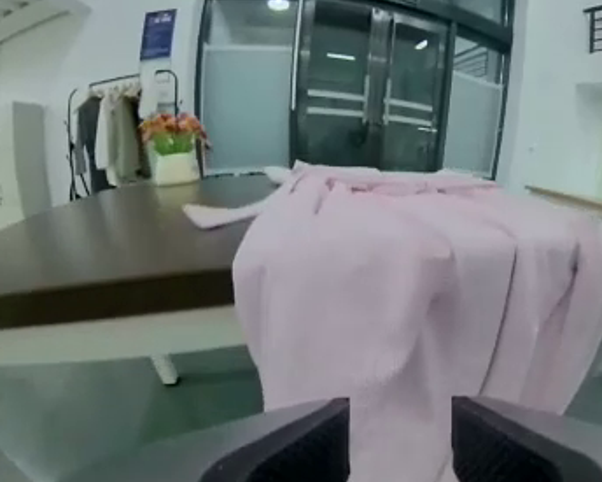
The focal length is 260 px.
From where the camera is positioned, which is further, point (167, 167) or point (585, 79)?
point (585, 79)

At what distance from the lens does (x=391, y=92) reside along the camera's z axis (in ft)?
8.433

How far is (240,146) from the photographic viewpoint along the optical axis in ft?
9.075

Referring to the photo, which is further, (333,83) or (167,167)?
(333,83)

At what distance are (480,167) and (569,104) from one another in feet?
5.607

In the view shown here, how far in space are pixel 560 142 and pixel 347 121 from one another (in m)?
2.978

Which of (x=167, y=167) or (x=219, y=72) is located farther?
(x=219, y=72)

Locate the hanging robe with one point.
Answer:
[413, 288]

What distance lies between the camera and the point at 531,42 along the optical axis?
2.015 metres

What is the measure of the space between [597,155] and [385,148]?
3.700 m

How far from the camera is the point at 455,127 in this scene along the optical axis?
2.706m

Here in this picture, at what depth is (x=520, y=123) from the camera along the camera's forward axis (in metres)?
2.345

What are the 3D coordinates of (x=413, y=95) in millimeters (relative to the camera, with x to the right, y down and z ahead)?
(1122, -1648, 2577)

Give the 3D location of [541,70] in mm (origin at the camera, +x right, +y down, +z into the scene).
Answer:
(2720, -2301, 2112)

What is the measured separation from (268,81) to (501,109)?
9.179ft

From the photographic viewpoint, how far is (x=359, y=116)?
8.706 feet

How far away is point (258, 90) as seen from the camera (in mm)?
2601

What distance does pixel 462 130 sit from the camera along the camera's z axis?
8.935 ft
